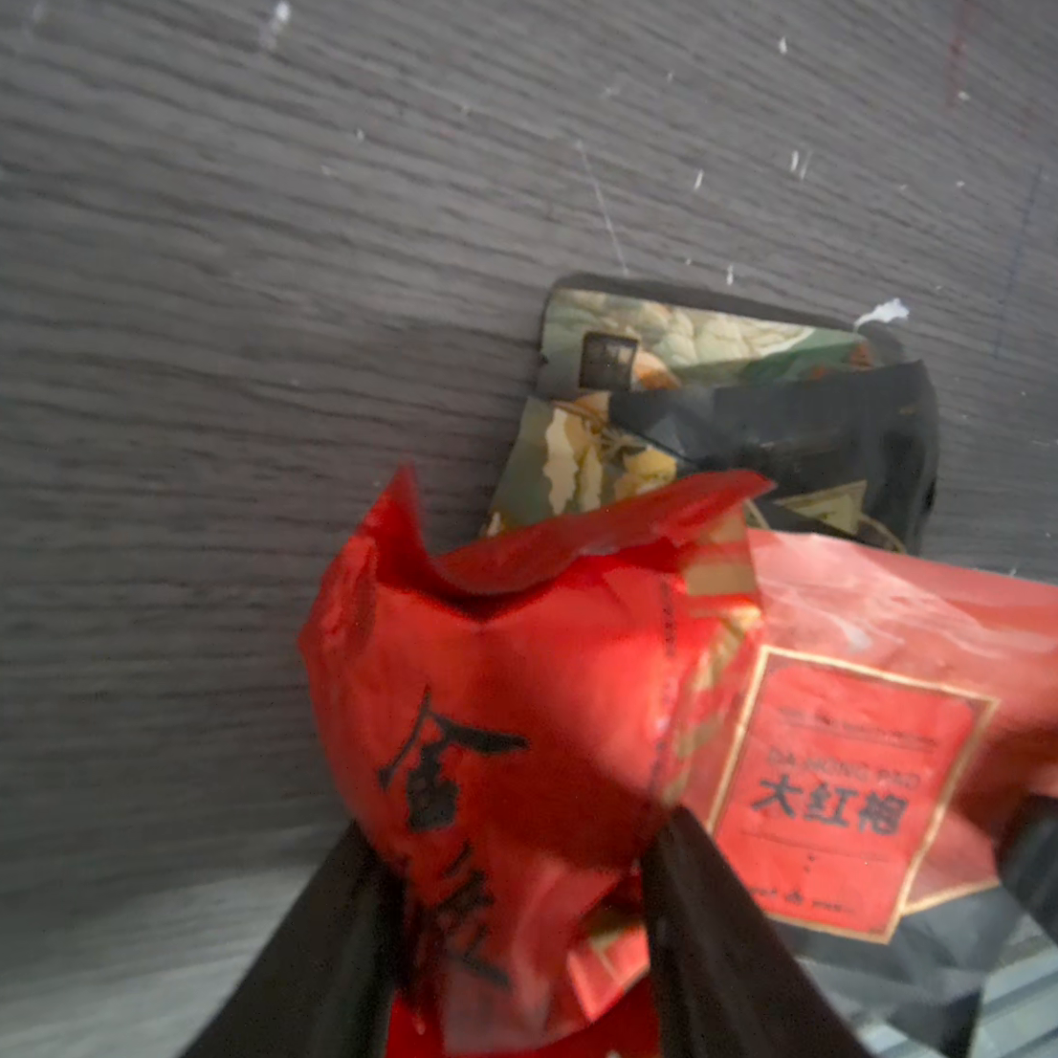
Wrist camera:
Do you know how wide the red label is? Tell me briefly. Probably around 0.035 m.
Quick one: depth of the red label? Tell me briefly. Close to 0.097 m.
